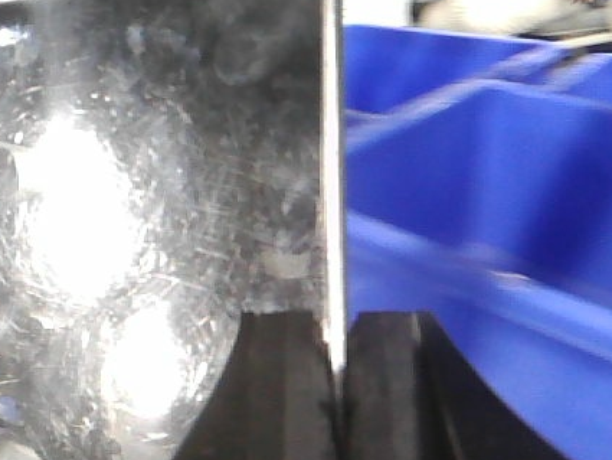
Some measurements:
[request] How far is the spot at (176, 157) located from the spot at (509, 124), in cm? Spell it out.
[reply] Fifty-six centimetres.
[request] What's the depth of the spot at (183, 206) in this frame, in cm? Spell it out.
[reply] Eighteen centimetres.
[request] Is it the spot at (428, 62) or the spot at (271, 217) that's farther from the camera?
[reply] The spot at (428, 62).
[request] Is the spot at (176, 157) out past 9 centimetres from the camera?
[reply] Yes.
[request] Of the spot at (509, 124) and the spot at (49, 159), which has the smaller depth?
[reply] The spot at (49, 159).
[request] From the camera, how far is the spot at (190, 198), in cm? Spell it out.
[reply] Eighteen centimetres.
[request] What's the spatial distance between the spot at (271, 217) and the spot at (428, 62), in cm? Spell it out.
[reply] Eighty centimetres.
